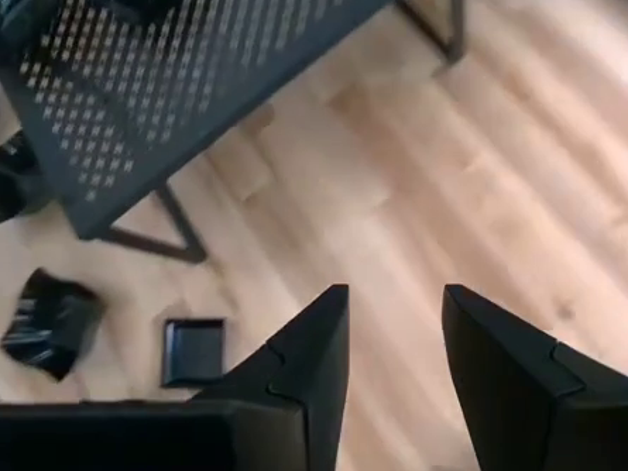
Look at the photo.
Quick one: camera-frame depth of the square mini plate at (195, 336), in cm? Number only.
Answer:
42.2
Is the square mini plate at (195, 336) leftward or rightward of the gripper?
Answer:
left
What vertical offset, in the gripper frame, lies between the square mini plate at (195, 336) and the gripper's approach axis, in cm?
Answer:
down: 19.0
